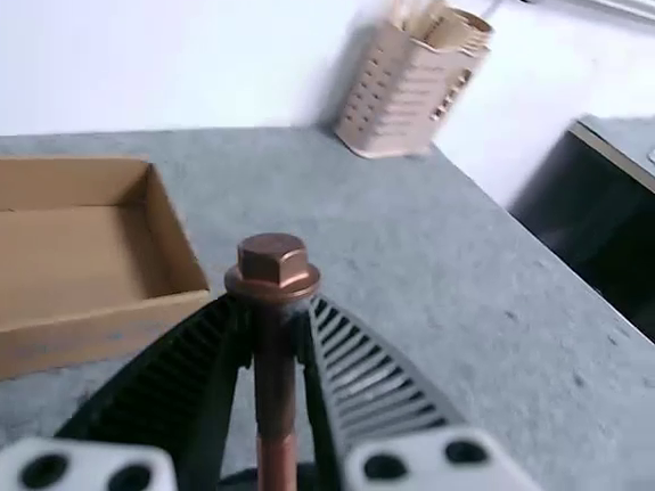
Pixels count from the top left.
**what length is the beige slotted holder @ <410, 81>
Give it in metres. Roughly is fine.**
Approx. 0.22 m

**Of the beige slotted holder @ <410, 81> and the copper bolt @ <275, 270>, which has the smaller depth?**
The copper bolt

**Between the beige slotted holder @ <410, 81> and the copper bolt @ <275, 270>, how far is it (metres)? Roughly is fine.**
Approx. 0.58 m

